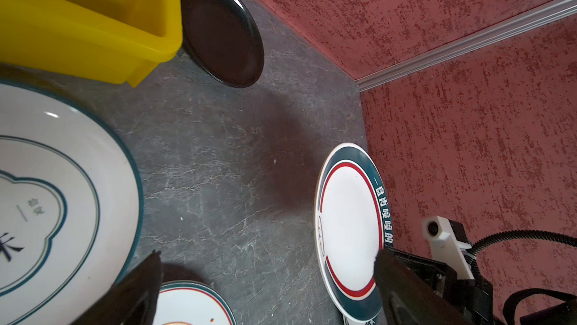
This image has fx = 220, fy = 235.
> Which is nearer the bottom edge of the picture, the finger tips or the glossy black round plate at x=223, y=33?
the finger tips
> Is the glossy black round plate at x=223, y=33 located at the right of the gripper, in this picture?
no
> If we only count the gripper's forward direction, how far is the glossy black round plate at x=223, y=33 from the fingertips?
approximately 29.3 cm
